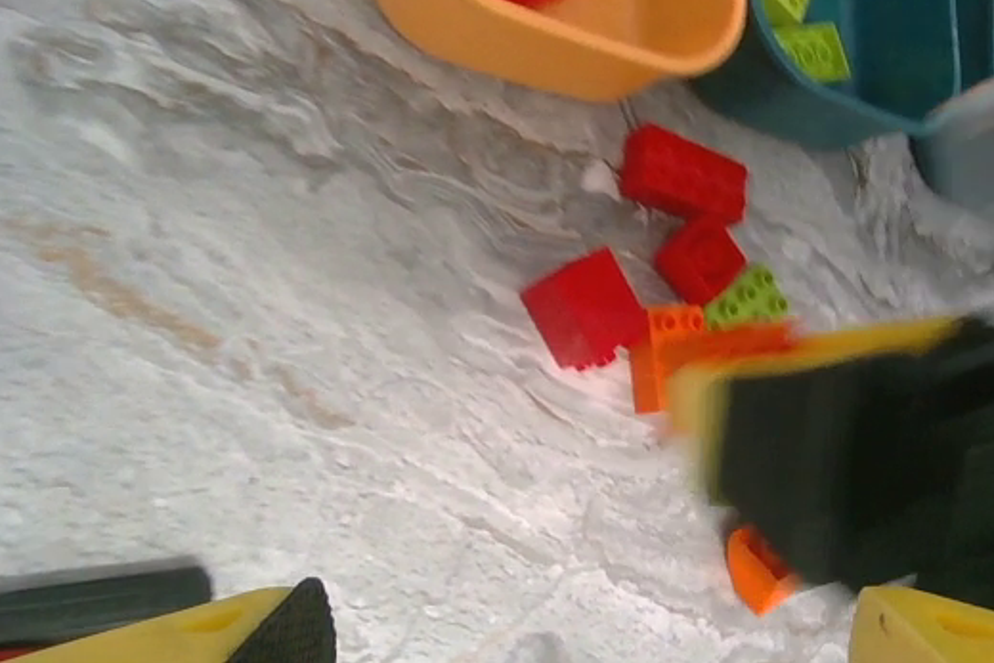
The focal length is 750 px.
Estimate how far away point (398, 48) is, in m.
0.31
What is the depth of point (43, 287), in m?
0.23
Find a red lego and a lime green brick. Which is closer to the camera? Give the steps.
Red lego: at (585, 308), depth: about 30.4 cm
Lime green brick: at (815, 44), depth: about 42.8 cm
Depths: 30.4 < 42.8
Answer: red lego
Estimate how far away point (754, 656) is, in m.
0.37
